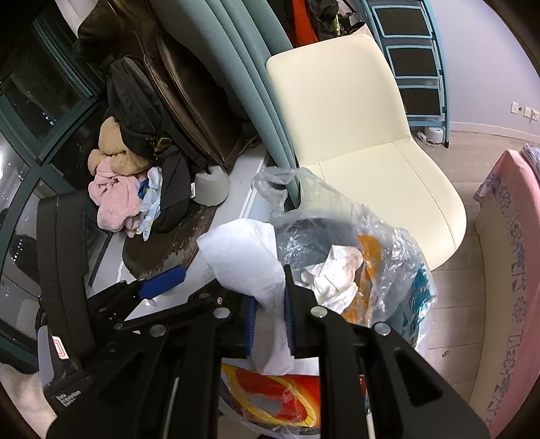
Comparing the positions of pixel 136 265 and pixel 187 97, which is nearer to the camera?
pixel 187 97

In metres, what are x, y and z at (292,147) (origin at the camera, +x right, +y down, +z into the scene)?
(0.074, -0.228, 0.585)

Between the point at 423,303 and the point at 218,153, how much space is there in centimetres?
46.3

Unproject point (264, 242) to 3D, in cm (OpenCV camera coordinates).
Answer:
(-0.2, 1.0, 10.8)

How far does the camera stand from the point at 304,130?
1.835 feet

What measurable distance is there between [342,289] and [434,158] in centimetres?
131.0

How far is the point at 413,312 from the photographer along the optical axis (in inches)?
5.36

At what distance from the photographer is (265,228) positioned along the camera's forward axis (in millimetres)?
114

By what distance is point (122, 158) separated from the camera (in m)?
0.465

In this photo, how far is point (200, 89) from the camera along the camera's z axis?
1.303 feet

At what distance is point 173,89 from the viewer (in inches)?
13.18

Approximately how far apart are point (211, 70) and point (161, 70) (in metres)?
0.159

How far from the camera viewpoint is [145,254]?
0.491 meters

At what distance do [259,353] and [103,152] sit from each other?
0.698m

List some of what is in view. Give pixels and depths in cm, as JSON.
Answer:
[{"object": "crumpled white tissue", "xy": [250, 263], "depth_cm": 9.8}]

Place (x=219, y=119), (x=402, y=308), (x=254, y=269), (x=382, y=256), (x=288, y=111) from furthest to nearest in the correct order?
(x=288, y=111), (x=219, y=119), (x=402, y=308), (x=382, y=256), (x=254, y=269)

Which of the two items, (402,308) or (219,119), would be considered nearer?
(402,308)

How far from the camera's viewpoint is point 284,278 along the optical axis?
0.339ft
